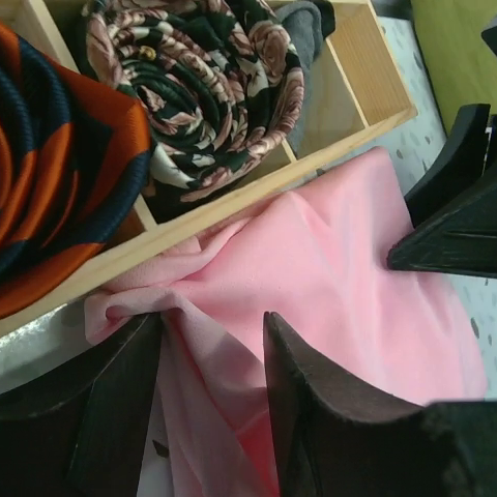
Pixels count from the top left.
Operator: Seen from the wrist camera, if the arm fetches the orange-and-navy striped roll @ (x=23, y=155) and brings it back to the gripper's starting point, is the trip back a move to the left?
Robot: No.
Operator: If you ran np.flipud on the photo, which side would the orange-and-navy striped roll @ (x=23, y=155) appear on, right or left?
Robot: Left.
